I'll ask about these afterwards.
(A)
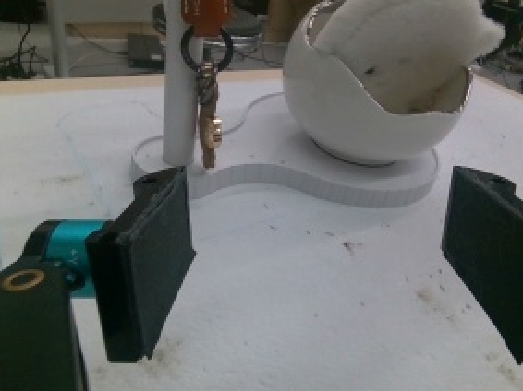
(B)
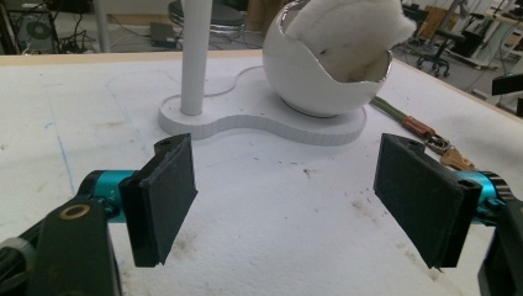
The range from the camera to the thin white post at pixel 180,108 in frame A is 244 millimeters.
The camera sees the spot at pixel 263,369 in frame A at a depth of 172 millimeters.
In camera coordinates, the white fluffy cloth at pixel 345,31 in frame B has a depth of 254 millimeters.
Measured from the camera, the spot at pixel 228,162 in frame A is 276 millimeters away.
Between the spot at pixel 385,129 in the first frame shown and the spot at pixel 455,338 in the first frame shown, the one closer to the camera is the spot at pixel 455,338 in the first frame shown.
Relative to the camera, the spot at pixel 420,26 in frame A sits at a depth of 246 millimeters.
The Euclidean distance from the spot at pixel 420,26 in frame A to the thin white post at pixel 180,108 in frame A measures 159 millimeters.
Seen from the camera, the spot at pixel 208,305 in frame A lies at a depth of 194 millimeters.
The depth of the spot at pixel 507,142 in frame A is 434 millimeters.
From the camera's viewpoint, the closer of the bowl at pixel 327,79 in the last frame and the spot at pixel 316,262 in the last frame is the spot at pixel 316,262 in the last frame.
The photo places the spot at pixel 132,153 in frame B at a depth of 216 millimeters.
